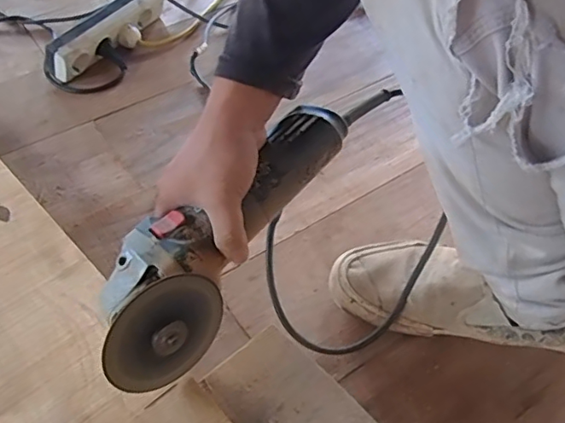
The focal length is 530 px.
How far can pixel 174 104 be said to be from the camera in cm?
80.5

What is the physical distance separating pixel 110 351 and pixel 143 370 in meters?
0.036

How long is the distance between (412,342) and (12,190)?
475 millimetres

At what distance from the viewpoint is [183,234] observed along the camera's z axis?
1.371ft

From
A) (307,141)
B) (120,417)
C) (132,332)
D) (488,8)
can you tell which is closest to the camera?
(488,8)

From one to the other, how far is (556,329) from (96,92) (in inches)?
27.28

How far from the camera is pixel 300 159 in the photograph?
1.505 feet

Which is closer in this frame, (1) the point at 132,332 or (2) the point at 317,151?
(1) the point at 132,332

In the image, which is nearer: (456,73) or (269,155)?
(456,73)

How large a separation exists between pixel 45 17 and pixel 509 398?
0.944 meters

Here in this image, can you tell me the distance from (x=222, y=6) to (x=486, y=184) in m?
0.759

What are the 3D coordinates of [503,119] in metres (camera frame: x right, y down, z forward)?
(0.124, -0.051, 0.298)

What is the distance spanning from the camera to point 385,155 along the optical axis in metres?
0.729

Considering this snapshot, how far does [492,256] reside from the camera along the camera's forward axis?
17.16 inches

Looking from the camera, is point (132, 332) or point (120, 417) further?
point (120, 417)

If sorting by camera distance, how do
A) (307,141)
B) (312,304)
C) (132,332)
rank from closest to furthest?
(132,332)
(307,141)
(312,304)

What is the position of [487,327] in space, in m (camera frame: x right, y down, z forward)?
(0.192, 0.108, 0.498)

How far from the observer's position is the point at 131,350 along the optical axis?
1.252ft

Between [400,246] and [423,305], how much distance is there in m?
0.081

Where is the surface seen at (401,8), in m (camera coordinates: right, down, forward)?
(0.069, -0.118, 0.308)

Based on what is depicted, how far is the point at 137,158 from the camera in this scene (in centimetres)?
72.6

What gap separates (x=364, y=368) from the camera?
20.66 inches

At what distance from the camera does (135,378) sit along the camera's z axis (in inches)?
15.44
